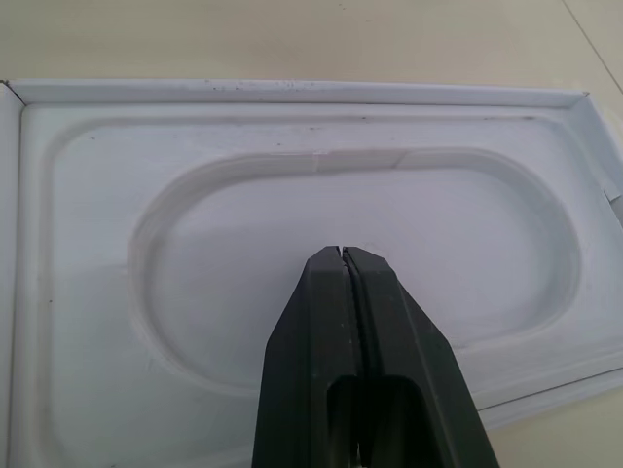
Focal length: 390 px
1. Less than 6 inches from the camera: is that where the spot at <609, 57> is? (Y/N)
N
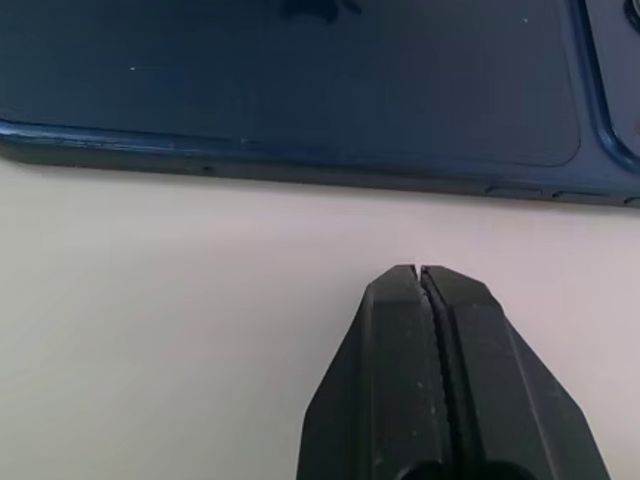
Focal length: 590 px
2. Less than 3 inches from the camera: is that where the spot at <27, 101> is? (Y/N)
N
